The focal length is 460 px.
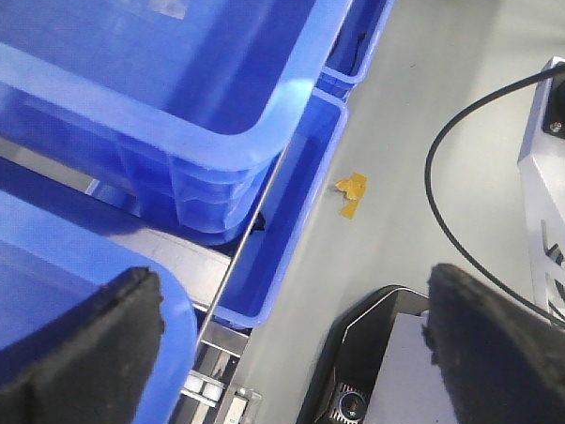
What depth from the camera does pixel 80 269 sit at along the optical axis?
0.184m

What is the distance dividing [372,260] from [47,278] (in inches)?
38.83

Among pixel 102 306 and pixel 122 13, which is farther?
pixel 122 13

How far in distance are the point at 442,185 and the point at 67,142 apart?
1.189 m

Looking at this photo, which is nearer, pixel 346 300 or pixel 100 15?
pixel 100 15

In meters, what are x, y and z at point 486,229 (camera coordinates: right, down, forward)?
(0.557, 0.047, 1.264)

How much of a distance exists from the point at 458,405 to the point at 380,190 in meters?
1.203

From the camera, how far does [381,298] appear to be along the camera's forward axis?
1.139 m

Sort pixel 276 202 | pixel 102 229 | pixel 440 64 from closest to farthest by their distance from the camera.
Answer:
pixel 102 229
pixel 276 202
pixel 440 64

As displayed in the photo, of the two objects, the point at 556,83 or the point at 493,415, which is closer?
the point at 493,415

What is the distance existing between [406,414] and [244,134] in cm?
78.2

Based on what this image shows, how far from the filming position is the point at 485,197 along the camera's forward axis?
129.4 centimetres

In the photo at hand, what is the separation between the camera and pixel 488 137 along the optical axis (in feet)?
4.441

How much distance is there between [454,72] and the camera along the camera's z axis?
55.43 inches

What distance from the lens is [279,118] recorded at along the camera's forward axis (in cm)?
20.0

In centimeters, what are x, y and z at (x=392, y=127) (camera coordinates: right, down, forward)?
(32.2, -24.8, 133.7)

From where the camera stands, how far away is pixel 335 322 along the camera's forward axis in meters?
1.159

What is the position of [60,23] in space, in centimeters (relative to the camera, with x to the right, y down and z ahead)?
(-18.5, -15.7, 38.7)

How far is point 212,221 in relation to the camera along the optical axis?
0.307 meters

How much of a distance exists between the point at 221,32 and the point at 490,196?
109.7cm

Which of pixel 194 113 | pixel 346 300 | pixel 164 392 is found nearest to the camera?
pixel 164 392

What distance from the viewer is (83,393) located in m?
0.079

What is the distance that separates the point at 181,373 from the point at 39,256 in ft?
0.240
